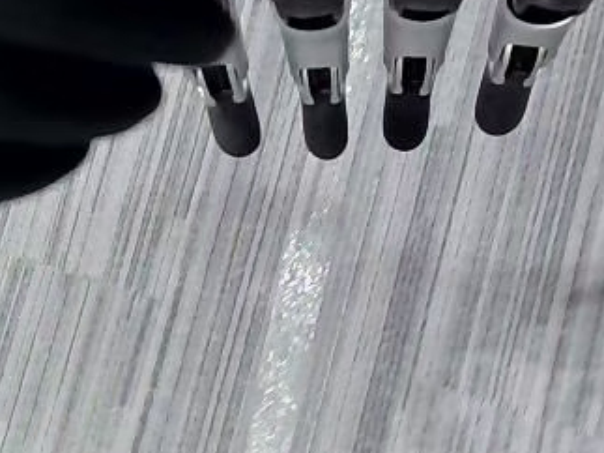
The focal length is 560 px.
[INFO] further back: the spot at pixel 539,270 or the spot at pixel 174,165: the spot at pixel 174,165
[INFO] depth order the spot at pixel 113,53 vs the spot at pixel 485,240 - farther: the spot at pixel 485,240
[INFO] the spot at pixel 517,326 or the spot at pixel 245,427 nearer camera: the spot at pixel 517,326
